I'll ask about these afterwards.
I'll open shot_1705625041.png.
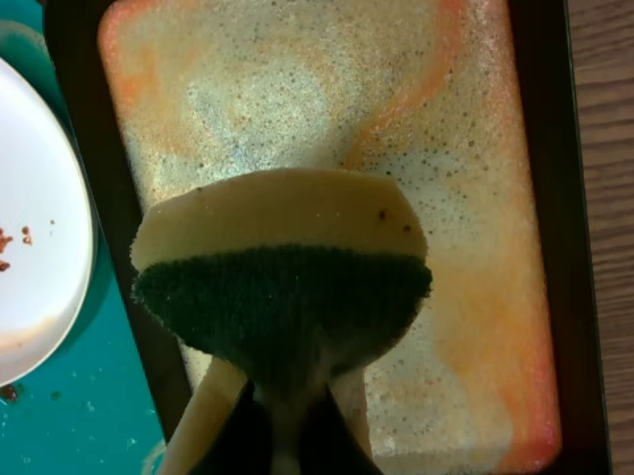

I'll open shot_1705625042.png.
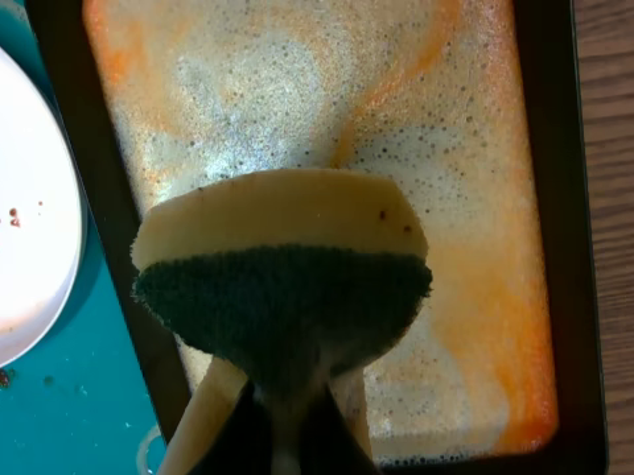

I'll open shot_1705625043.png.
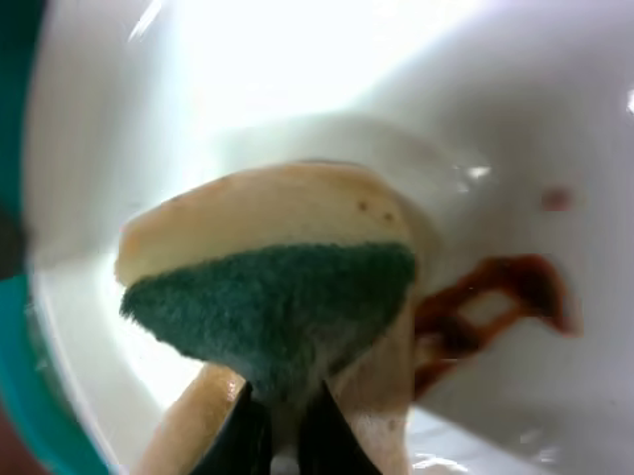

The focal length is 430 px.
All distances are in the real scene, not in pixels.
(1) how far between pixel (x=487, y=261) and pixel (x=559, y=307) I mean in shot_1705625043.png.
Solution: 0.6 in
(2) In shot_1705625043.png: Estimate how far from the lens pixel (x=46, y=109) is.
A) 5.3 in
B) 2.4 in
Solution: A) 5.3 in
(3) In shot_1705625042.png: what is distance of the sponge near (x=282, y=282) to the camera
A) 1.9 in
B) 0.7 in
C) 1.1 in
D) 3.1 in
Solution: D) 3.1 in
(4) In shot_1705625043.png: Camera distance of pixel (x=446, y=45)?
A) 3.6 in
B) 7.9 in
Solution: A) 3.6 in
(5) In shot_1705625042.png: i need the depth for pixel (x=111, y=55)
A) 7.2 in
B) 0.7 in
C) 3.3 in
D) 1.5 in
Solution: A) 7.2 in
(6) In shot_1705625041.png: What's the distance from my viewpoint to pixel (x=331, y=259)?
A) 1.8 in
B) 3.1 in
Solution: B) 3.1 in
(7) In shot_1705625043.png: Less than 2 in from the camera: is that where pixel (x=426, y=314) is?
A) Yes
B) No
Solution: B) No
